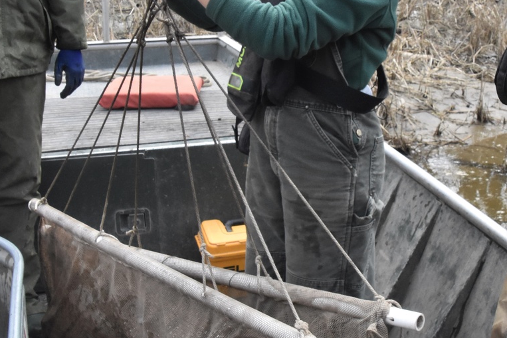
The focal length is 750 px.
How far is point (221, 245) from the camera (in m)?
3.287
